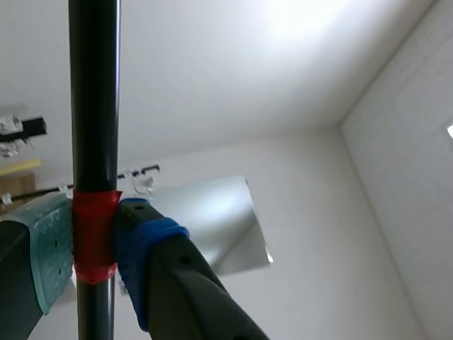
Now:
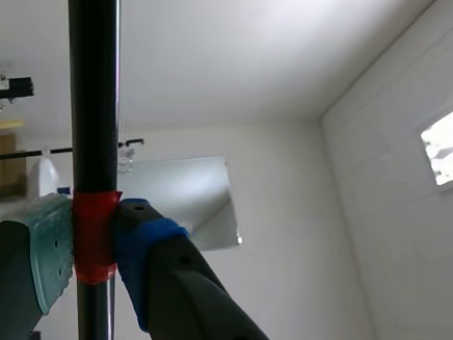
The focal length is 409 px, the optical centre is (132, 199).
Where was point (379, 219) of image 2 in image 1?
[415, 223]
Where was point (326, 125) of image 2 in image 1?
[345, 132]
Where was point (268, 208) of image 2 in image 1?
[295, 223]
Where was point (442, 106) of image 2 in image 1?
out of view
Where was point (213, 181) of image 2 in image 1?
[236, 202]
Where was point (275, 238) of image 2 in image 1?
[307, 254]
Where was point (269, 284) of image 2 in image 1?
[306, 302]
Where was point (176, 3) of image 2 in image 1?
[177, 29]
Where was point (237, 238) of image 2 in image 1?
[267, 257]
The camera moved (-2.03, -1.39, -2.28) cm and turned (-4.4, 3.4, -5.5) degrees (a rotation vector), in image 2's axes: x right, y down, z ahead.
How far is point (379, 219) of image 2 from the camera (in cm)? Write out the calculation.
Match in image 1: (415, 223)
Lens distortion: too large to triangulate
Depth by eye ≈ 247.2 cm
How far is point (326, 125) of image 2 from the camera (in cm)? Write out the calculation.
Match in image 1: (345, 132)
Lens distortion: small
Without the rotation = (345, 132) rotated by (4.4, -3.4, 5.5) degrees = (324, 121)
Disparity in y = 121 − 125 = -4 px, too small to triangulate
Depth by eye ≈ 293.2 cm
